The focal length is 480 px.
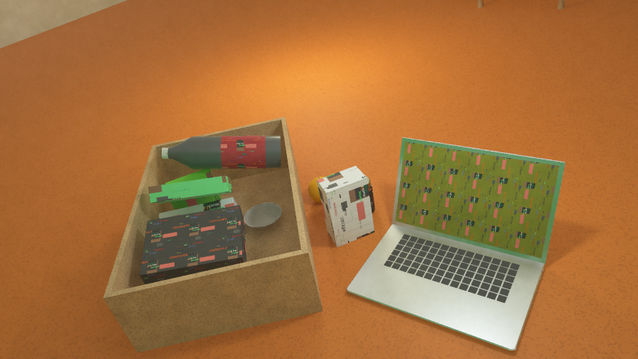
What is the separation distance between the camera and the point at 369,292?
101.8cm

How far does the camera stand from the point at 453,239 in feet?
3.618

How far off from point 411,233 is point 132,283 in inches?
25.14

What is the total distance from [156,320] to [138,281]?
0.447ft

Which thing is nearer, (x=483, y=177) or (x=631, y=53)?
(x=483, y=177)

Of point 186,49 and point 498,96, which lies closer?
point 498,96

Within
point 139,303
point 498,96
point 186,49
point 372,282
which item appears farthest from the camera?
point 186,49

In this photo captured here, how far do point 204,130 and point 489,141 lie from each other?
1.025 metres

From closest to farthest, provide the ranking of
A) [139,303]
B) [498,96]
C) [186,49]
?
1. [139,303]
2. [498,96]
3. [186,49]

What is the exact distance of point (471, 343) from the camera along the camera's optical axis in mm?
891

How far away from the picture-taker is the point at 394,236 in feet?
3.756

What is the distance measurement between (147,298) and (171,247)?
5.55 inches

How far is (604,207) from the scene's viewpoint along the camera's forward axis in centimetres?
112.1

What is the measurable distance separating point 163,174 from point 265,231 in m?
0.386

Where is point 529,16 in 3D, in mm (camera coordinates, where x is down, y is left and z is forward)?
(-758, -976, 2223)

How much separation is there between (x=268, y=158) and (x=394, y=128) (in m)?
0.519

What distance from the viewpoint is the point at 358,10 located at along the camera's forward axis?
9.094ft

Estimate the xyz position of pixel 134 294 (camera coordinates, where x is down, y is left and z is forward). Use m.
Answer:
(0.220, 0.353, 0.919)

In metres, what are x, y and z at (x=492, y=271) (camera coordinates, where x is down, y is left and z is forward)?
(0.193, -0.364, 1.005)

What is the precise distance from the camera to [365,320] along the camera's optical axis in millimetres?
976

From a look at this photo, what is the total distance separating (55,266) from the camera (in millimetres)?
1299

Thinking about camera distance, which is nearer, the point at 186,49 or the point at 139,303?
the point at 139,303

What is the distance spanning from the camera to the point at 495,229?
1046mm
